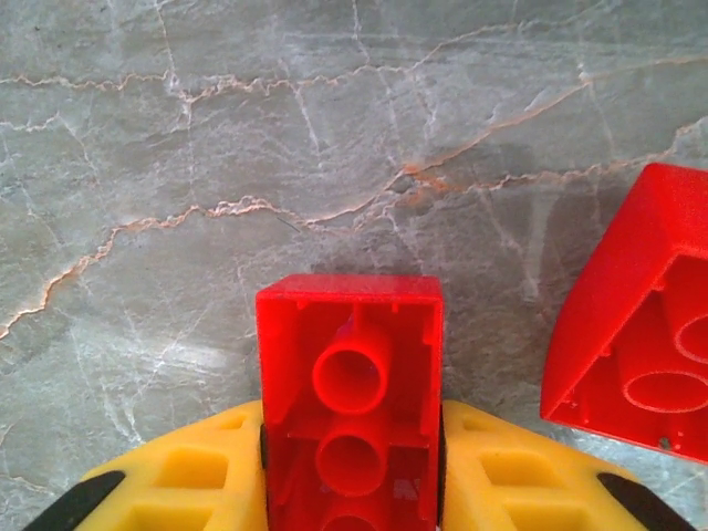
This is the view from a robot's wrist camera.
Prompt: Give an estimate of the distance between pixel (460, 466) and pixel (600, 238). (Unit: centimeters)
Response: About 5.1 cm, straight-line.

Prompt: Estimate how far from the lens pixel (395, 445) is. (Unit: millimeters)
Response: That's 72 mm.

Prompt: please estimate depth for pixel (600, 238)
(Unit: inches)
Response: Somewhere near 3.3 in.

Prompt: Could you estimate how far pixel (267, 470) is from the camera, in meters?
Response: That's 0.070 m.

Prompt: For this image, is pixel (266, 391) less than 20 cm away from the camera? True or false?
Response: True

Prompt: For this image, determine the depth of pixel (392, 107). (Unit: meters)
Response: Roughly 0.089 m.

